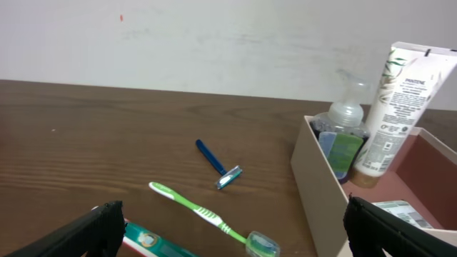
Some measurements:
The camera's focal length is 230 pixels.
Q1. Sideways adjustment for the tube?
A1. 22.6 cm right.

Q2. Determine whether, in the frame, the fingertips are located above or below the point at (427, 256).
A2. Above.

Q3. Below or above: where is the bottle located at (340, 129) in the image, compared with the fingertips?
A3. Above.

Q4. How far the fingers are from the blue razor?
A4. 24.1 cm.

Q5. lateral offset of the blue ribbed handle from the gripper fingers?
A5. 4.2 cm left.

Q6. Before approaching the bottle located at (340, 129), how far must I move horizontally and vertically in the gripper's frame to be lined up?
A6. 14.4 cm right, 6.2 cm down.

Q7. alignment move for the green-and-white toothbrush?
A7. 3.4 cm right, 14.2 cm down.

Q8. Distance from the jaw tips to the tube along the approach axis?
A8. 21.0 cm.

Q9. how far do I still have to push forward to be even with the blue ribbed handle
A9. 26.0 cm.

